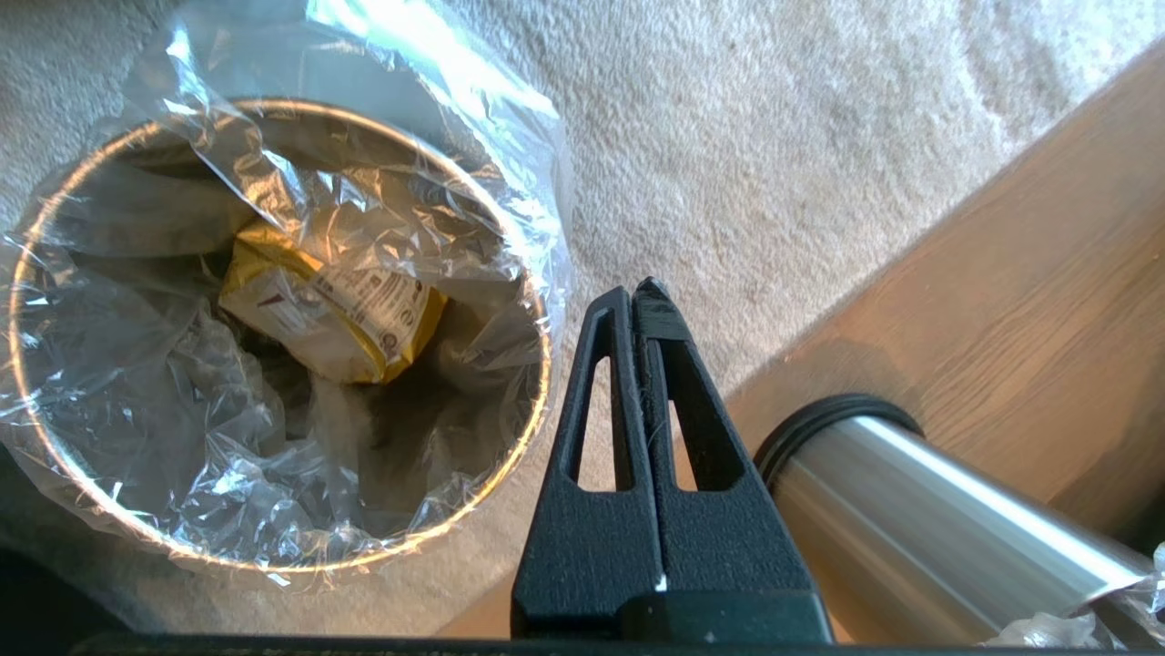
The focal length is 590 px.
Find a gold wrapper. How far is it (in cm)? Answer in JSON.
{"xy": [333, 313], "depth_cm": 35.4}
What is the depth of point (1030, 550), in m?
0.409
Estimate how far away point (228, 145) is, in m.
0.203
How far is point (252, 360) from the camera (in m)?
0.349
